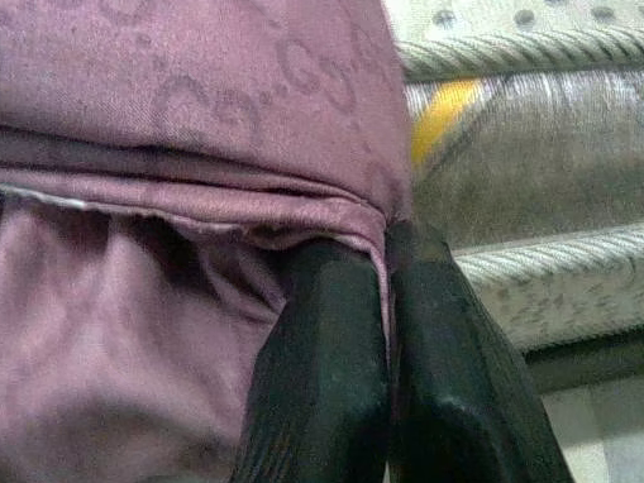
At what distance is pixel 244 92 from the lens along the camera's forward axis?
79 millimetres

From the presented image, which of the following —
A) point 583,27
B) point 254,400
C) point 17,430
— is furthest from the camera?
point 583,27

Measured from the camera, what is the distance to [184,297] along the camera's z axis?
0.304 ft

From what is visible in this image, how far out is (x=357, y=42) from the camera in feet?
0.346

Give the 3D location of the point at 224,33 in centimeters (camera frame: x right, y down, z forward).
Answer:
(-1.6, -3.3, 8.1)

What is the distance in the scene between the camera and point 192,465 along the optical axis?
0.296 ft

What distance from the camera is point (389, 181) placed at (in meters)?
0.093

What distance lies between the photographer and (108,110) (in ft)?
0.244

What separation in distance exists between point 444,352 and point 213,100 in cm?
4.8

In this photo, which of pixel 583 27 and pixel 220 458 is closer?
pixel 220 458

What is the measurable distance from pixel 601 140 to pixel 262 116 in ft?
0.426

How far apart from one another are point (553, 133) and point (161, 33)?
125 millimetres

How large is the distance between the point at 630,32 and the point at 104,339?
0.176m

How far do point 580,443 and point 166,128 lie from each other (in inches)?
23.03

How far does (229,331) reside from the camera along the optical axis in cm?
9.1

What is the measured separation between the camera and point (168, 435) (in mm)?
88

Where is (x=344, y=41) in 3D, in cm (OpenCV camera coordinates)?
(0.4, -4.0, 10.1)

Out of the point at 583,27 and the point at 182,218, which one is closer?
the point at 182,218

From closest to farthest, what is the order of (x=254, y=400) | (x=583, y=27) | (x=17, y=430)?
(x=254, y=400) → (x=17, y=430) → (x=583, y=27)

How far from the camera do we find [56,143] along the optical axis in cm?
8.1

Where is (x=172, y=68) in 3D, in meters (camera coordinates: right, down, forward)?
(-0.022, -0.026, 0.076)

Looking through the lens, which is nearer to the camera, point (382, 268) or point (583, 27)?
point (382, 268)
